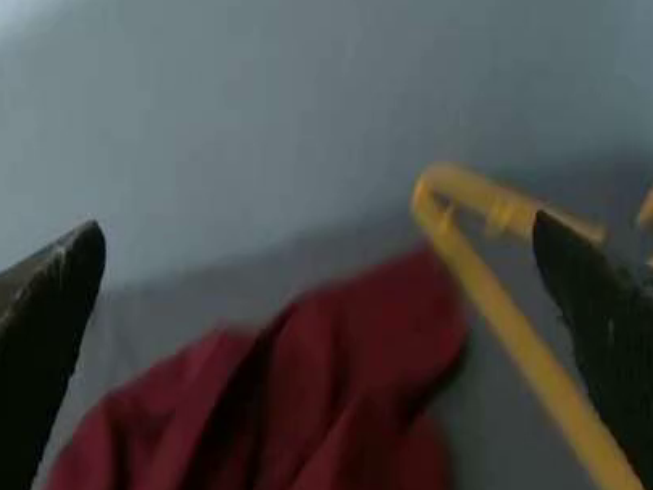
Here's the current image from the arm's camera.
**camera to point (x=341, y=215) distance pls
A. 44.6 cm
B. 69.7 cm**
B. 69.7 cm

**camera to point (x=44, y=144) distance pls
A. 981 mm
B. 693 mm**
B. 693 mm

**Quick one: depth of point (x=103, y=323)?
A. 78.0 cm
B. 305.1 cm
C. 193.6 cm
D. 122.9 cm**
A. 78.0 cm

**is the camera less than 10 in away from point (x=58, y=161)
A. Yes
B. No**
B. No

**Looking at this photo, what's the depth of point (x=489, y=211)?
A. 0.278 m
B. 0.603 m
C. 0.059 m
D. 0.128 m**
B. 0.603 m

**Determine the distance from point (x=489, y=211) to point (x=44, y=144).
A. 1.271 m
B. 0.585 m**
B. 0.585 m

